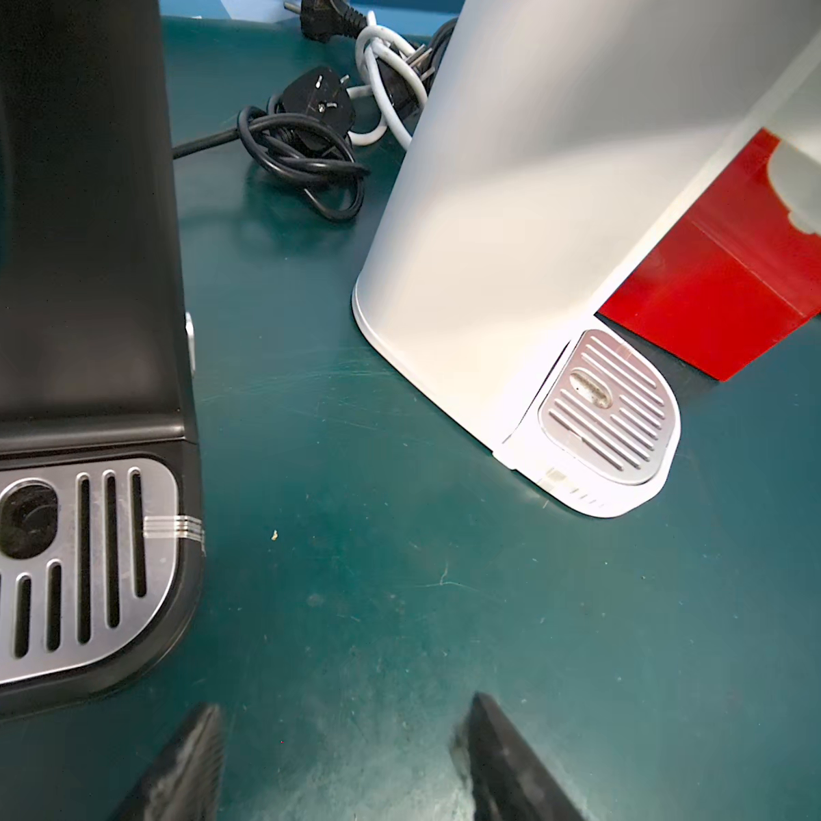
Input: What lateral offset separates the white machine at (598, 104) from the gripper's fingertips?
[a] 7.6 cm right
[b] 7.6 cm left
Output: [a]
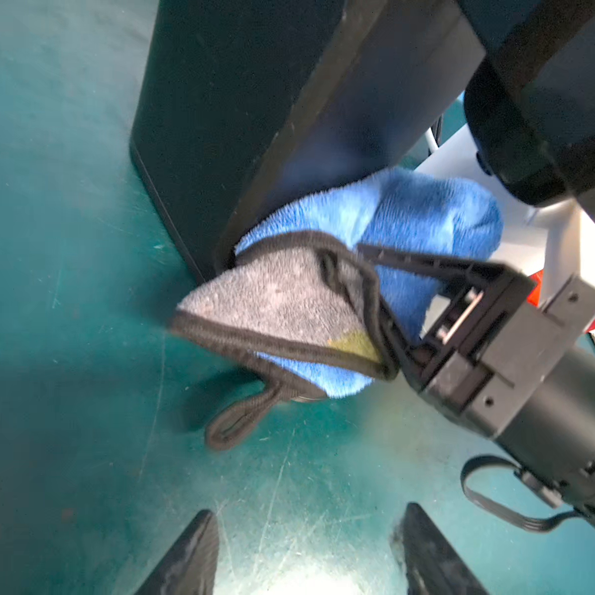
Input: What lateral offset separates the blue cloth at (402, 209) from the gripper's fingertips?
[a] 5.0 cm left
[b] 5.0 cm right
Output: [b]
